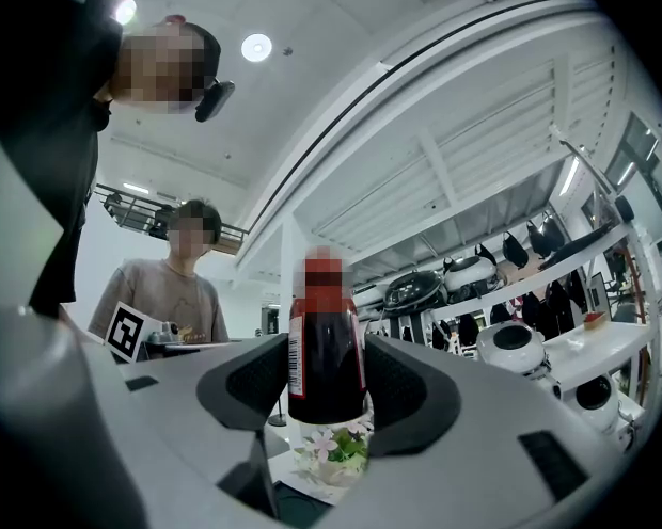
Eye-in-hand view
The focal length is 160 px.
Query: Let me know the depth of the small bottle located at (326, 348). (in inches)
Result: ~3.7 in.
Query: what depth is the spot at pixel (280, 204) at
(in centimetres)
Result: ~184.9 cm.
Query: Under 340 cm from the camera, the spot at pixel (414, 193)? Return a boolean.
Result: True
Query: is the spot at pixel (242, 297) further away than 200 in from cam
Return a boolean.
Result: False
